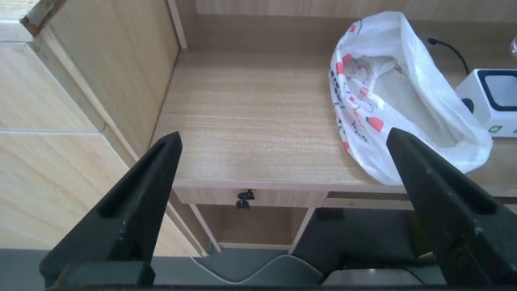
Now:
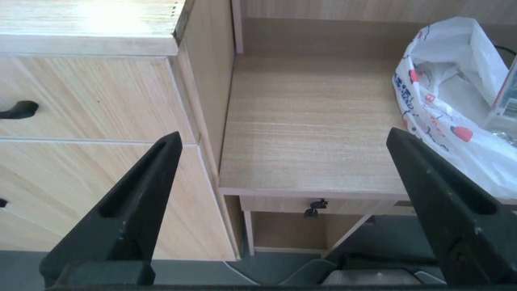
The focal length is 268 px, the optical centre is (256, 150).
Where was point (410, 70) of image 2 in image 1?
[337, 63]
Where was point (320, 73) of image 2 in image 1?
[260, 67]
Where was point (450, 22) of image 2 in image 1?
[381, 16]
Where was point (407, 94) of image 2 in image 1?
[337, 86]
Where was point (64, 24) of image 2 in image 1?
out of view
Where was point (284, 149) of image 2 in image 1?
[212, 141]
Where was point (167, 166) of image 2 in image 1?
on the gripper
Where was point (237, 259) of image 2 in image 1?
[203, 255]
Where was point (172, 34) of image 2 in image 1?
[20, 20]
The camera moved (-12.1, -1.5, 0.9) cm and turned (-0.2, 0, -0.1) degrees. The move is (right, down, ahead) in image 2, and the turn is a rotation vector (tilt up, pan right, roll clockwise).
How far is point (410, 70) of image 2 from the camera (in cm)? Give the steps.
Same point in image 1: (337, 63)
Lens distortion: small
Without the rotation = (337, 63) rotated by (0.2, 0, 0.1) degrees = (337, 62)
Shift in x = 337 - 410 = -73 px
Pixels from centre = 337 - 256 = 81 px
Depth = (focal length × move right - pixels from centre × move ahead) / shift = (268 × (-12.1) - 81 × 0.9) / (-73) = (-3242.8 - 72.9) / (-73) = -3315.7 / (-73) = 45.4 cm
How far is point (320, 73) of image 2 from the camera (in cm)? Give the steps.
Same point in image 1: (260, 67)
Lens distortion: small
Without the rotation = (260, 67) rotated by (0.2, 0, 0.1) degrees = (260, 66)
Shift in x = 260 - 320 = -60 px
Pixels from centre = 260 - 256 = 4 px
Depth = (focal length × move right - pixels from centre × move ahead) / shift = (268 × (-12.1) - 4 × 0.9) / (-60) = (-3242.8 - 3.6) / (-60) = -3246.4 / (-60) = 54.1 cm
